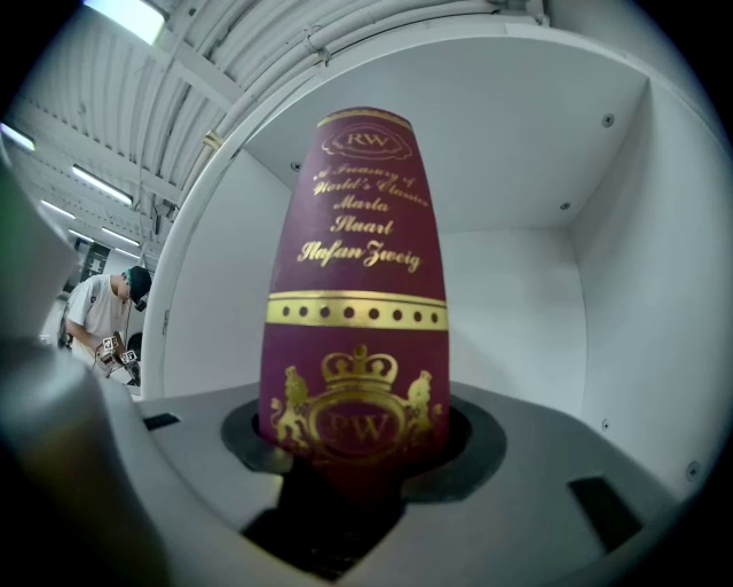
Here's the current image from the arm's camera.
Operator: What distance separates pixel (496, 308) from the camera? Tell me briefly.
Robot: Depth: 0.198 metres.
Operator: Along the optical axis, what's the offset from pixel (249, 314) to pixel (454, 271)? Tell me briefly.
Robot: Estimated 0.087 metres.
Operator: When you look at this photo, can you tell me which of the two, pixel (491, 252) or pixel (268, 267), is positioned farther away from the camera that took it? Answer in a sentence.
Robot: My answer is pixel (491, 252).
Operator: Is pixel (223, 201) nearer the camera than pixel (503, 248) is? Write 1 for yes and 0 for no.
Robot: 1
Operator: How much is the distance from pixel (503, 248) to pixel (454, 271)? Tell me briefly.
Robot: ~0.082 metres
